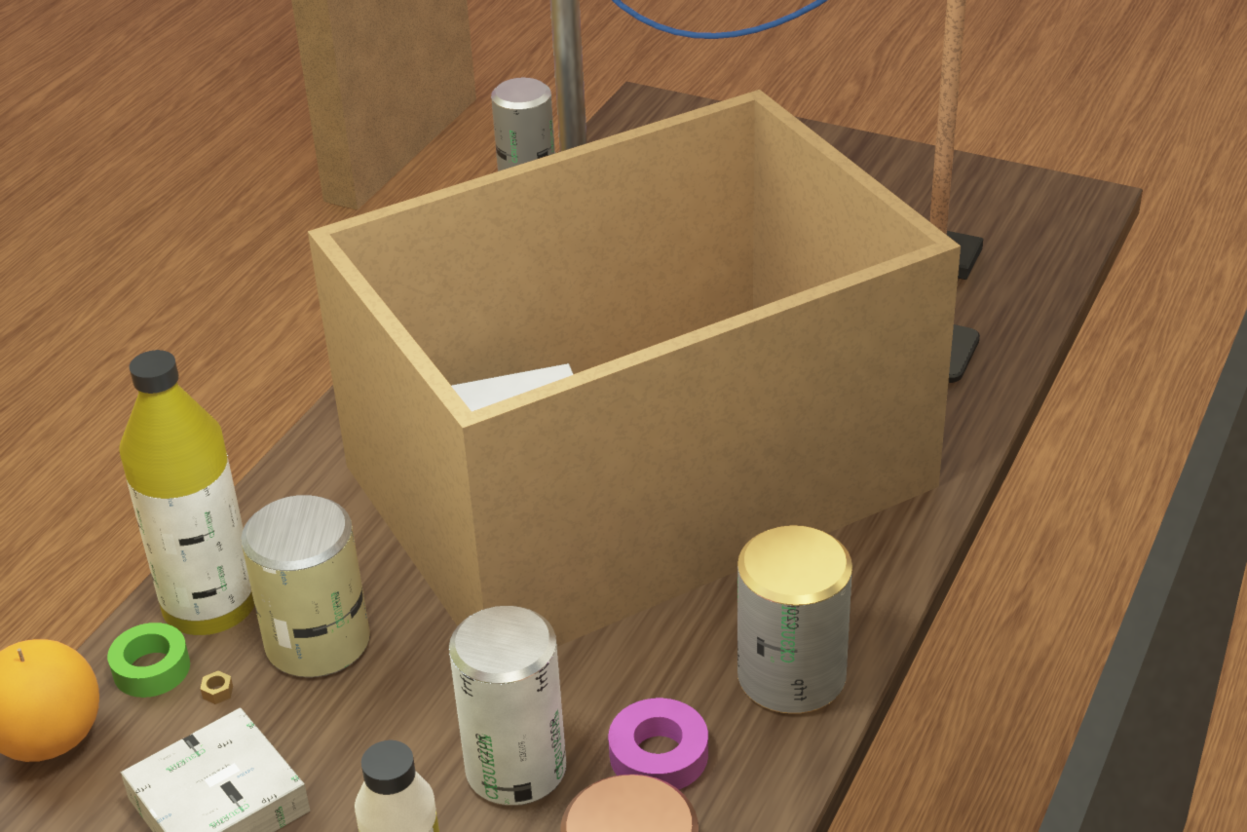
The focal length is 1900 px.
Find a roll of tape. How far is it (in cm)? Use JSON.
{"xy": [155, 673], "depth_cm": 129.8}
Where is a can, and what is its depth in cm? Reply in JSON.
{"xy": [509, 704], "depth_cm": 115.8}
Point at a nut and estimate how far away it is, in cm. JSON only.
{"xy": [214, 682], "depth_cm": 131.1}
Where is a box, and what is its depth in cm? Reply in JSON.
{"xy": [217, 782], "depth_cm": 120.9}
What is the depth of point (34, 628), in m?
2.559
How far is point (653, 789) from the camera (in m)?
1.183
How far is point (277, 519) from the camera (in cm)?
128.0
